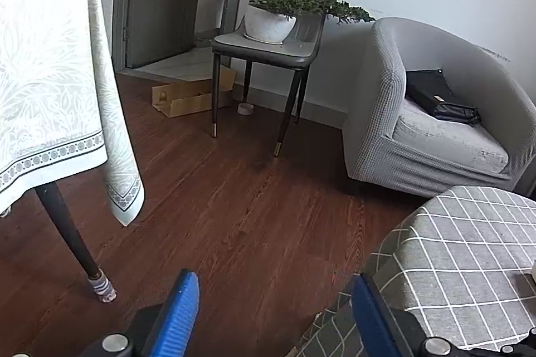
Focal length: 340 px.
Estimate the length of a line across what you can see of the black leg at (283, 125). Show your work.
Physical span ≈ 37.4 cm
Edges: (275, 156), (299, 70)
Span in pixels = sqrt((299 - 275)^2 + (156 - 70)^2) = 89 px
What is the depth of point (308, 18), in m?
1.407
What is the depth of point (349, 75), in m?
1.609
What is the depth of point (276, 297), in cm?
85.8
